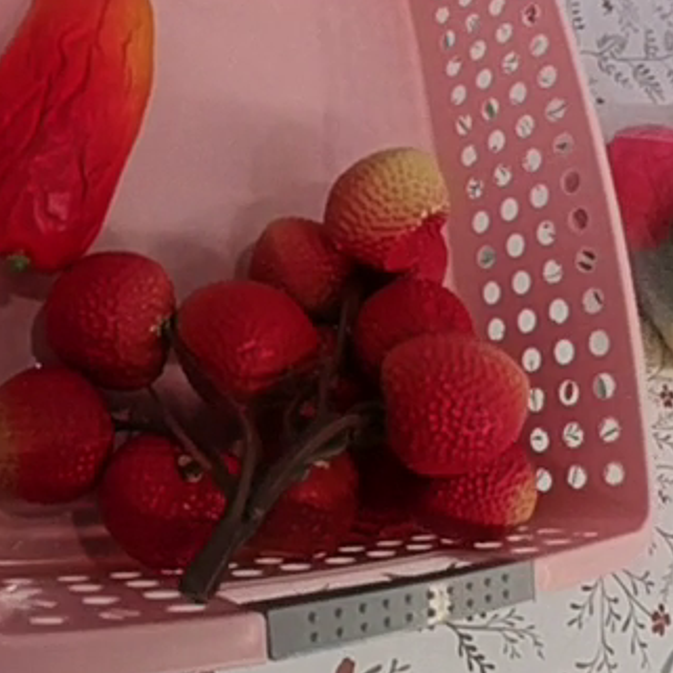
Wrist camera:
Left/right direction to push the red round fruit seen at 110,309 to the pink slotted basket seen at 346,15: right.
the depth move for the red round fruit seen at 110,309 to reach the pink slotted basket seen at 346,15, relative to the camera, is farther
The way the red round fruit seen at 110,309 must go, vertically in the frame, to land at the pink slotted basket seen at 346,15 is up.
